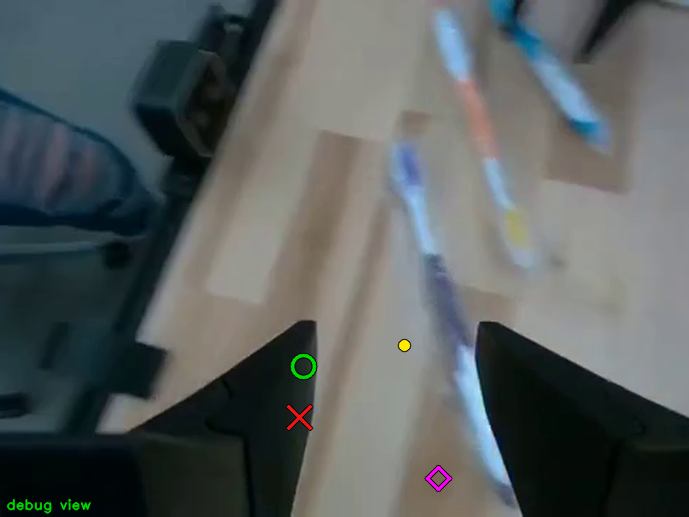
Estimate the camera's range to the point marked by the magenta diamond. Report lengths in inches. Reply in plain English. About 8.2 inches from the camera.
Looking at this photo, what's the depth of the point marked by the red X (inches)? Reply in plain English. Looks like 3.4 inches.
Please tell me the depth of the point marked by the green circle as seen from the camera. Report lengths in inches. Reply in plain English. Approximately 3.5 inches.
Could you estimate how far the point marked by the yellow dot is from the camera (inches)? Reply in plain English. About 9.1 inches from the camera.
